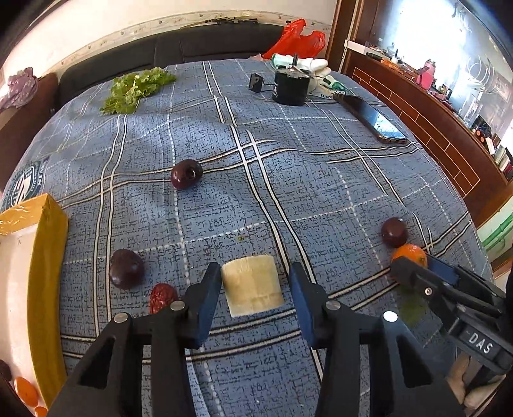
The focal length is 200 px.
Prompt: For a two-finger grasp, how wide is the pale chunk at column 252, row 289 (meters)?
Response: 0.031 m

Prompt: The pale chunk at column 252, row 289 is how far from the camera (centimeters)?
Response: 9.7 cm

